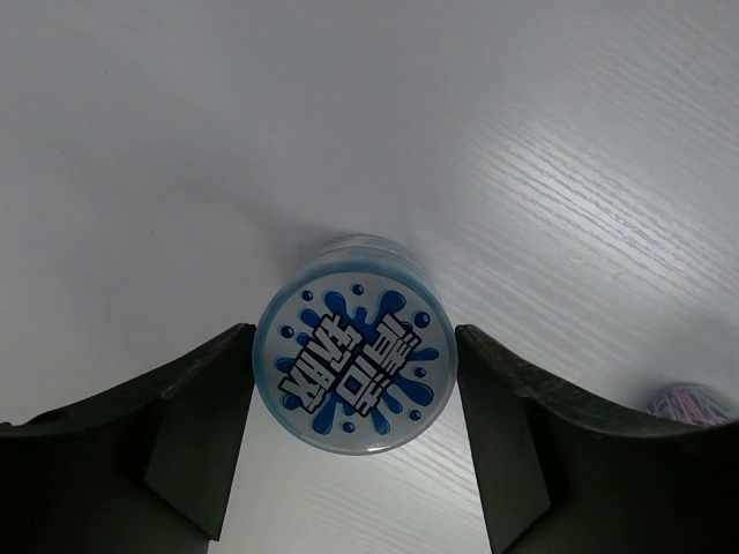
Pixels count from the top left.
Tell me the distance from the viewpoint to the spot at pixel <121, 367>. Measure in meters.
I'd say 0.210 m.
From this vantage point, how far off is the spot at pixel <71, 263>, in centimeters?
It's about 20.0 cm away.
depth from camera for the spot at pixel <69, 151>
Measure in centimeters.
The spot at pixel <69, 151> sits about 19.0 cm away.
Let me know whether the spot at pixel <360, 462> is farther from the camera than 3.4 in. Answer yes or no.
Yes.
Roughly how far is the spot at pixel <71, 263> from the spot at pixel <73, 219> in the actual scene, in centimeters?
It's about 2.0 cm.
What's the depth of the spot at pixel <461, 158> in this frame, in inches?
7.4 in, roughly.
